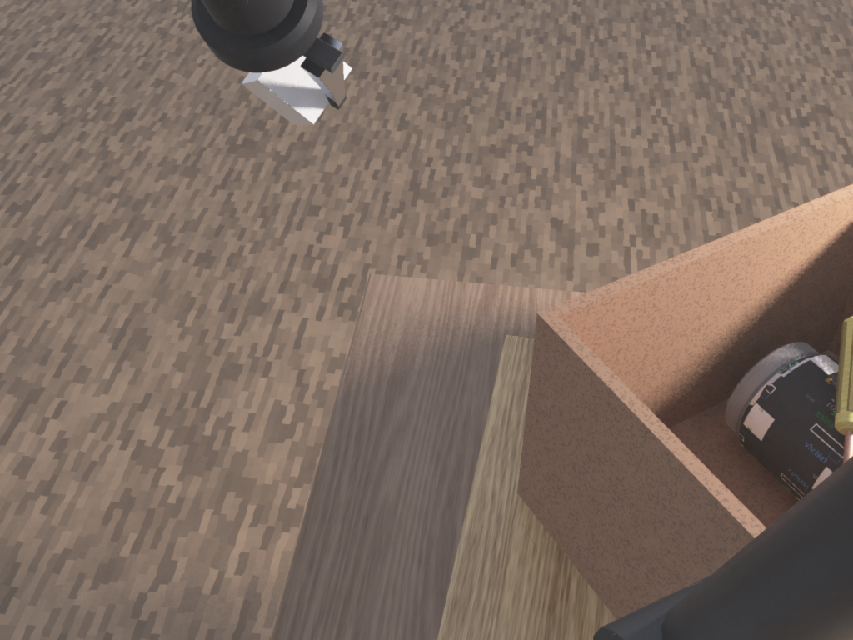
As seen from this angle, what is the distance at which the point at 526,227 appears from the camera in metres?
1.952

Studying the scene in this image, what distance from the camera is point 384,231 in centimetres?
194.3

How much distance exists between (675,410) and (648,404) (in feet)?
0.124

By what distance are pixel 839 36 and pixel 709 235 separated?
1.029m

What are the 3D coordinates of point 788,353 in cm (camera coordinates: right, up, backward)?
(24.3, -2.3, -63.2)

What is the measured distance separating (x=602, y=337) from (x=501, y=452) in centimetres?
14.7

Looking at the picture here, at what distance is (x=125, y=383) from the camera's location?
1.632m

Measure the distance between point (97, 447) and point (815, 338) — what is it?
3.849 ft

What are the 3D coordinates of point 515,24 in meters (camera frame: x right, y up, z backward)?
(0.246, 0.819, -2.619)

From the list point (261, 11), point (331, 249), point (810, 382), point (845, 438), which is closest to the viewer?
point (261, 11)

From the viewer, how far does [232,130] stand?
7.291 feet

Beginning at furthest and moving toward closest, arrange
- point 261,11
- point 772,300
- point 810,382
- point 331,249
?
point 331,249 → point 772,300 → point 810,382 → point 261,11

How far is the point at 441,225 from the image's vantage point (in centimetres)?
195.8

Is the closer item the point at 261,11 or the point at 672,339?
the point at 261,11

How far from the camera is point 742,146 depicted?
2.175m

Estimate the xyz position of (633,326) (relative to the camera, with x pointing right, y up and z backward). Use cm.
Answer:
(12.7, -0.4, -58.1)

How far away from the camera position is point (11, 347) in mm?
1696

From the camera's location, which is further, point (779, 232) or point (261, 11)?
point (779, 232)

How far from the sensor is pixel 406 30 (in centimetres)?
259.3

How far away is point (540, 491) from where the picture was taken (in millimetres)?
618

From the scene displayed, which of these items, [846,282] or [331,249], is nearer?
[846,282]

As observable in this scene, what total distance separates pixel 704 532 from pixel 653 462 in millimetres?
42

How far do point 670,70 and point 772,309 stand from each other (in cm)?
192.1
